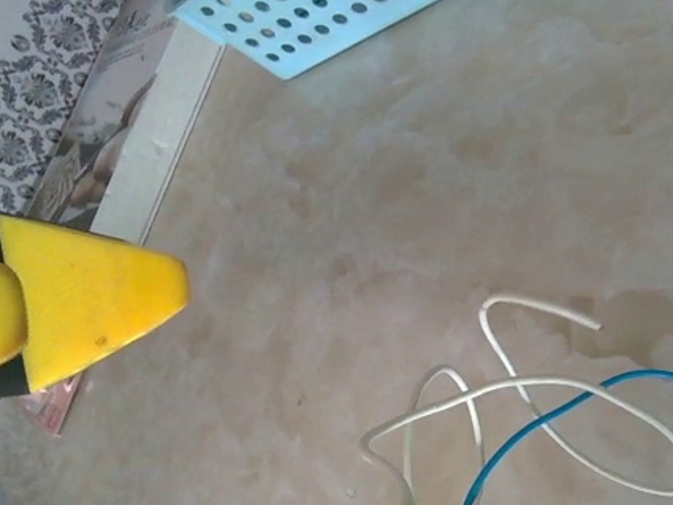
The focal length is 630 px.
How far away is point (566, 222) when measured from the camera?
8.98 inches

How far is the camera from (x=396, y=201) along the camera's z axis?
0.30 metres

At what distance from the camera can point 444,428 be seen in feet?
0.76

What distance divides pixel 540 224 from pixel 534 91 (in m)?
0.07

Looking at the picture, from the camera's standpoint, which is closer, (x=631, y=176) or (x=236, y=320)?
(x=631, y=176)

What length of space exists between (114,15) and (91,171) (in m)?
0.21

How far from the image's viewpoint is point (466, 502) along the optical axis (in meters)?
0.21

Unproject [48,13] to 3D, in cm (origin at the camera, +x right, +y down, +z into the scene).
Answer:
(-25.9, -21.5, 61.3)

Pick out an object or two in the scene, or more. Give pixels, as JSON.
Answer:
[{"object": "white wire", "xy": [558, 382]}]

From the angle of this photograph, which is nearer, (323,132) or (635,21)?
(635,21)

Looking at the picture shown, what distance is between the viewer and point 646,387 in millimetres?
182

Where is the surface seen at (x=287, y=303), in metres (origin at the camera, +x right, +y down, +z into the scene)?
(-0.025, 0.027, 0.333)

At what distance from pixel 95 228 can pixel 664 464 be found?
1.340 ft

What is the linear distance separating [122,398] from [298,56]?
0.25 meters

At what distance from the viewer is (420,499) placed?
0.738 feet

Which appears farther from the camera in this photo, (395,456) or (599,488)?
(395,456)

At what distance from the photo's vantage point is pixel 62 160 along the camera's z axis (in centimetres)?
58.1

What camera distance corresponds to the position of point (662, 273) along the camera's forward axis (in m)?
0.19
